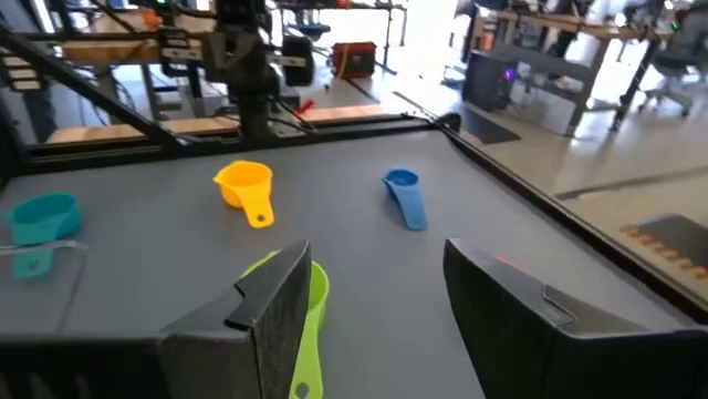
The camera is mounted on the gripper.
excess range of the spot at pixel <537, 139> relative to the green cup seen at <318, 290>: 2891 mm
the spot at pixel <392, 141> z-depth: 752 mm
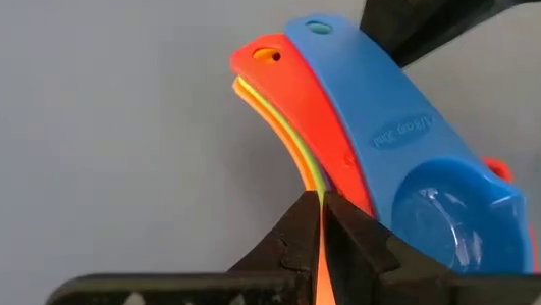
the spot at pixel <99, 21> z-depth: 166 mm
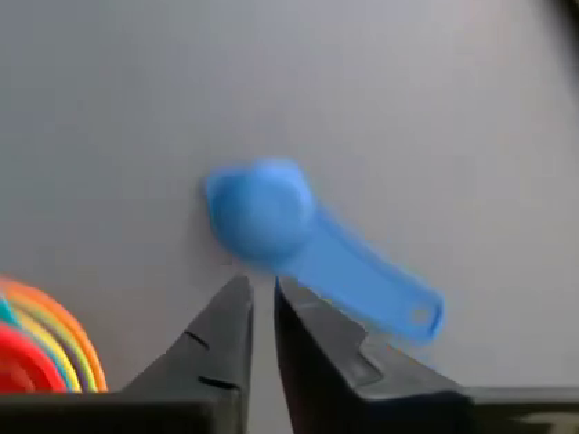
the spot at pixel <225, 0> z-depth: 265 mm
